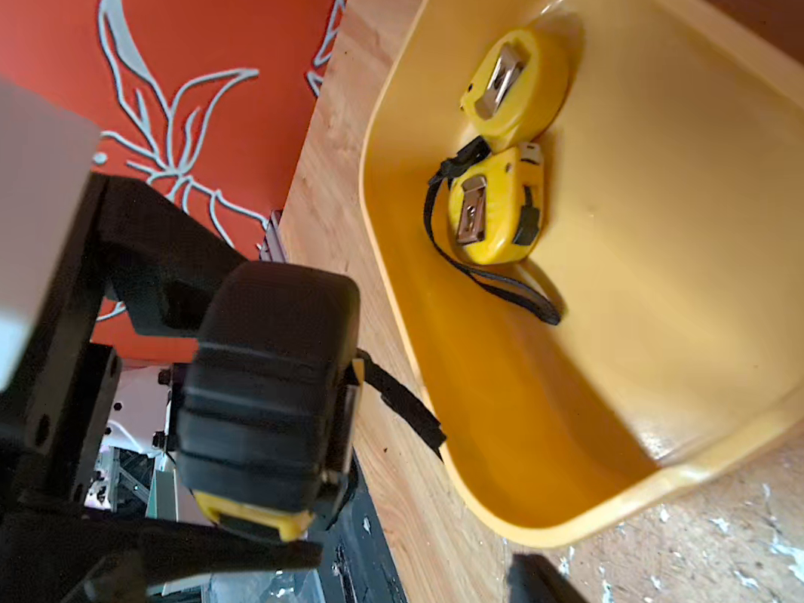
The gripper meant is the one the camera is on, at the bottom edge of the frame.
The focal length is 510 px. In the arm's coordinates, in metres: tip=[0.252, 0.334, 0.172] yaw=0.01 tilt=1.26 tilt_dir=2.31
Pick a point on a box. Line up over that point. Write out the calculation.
Box: at (722, 248)
Spot straight below the gripper: (786, 548)
Gap right in the image ≈ 0.004 m
Gap up in the image ≈ 0.094 m
Image right, in the arm's axes = (cos(yaw), sin(yaw)) = (cos(0.01), sin(0.01)) = (1.000, 0.010)
Image up, in the arm's axes = (-sin(yaw), cos(yaw)) = (-0.010, 1.000)
Move = gap right · image right + gap up · image up = 0.004 · (1.000, 0.010) + 0.094 · (-0.010, 1.000) = (0.003, 0.094) m
New position = tip + move = (0.252, 0.334) + (0.003, 0.094) = (0.255, 0.428) m
Distance to move = √(0.003² + 0.094²) = 0.094 m
Lined up before moving (within 0.02 m)? 0.094 ≥ 0.02, so no
